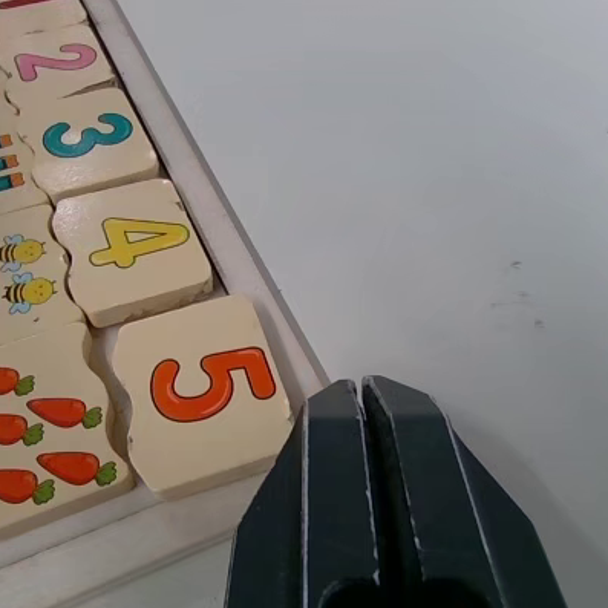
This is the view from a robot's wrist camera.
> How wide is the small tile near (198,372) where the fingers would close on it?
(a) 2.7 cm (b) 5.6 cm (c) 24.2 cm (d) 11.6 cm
(a) 2.7 cm
